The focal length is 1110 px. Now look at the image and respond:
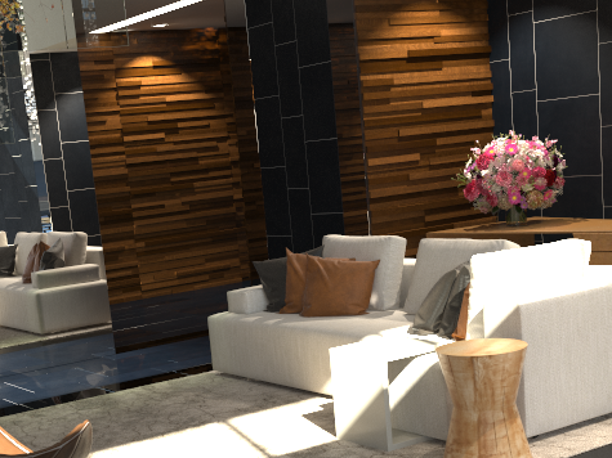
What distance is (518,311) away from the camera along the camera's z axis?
5.07 meters

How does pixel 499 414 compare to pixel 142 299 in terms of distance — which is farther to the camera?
pixel 142 299

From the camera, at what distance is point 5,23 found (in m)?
7.16

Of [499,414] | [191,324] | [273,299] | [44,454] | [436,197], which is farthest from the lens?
[191,324]

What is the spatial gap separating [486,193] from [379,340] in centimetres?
271

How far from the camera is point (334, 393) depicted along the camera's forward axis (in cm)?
548

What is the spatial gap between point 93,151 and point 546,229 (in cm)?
566

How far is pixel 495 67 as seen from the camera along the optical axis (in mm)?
8960

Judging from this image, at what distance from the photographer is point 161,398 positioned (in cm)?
680

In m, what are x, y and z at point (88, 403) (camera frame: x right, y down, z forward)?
(-1.37, 1.09, 6.83)

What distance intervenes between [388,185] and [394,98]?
2.08ft

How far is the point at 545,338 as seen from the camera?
5.15 meters

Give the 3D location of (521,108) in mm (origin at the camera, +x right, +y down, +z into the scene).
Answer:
(1616, -882, 8786)

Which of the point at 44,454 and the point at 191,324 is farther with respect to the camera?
the point at 191,324

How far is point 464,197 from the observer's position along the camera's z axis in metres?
8.84

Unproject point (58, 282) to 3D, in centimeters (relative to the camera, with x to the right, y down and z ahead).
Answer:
(-187, 40, 834)

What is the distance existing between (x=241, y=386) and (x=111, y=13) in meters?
2.65

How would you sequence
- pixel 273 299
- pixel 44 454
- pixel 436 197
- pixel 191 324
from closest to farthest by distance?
1. pixel 44 454
2. pixel 273 299
3. pixel 436 197
4. pixel 191 324

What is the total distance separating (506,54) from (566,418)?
422 cm

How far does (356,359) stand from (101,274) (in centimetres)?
373

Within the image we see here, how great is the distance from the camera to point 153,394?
22.7 ft

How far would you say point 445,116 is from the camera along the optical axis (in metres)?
8.74

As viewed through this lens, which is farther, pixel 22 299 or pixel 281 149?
pixel 281 149
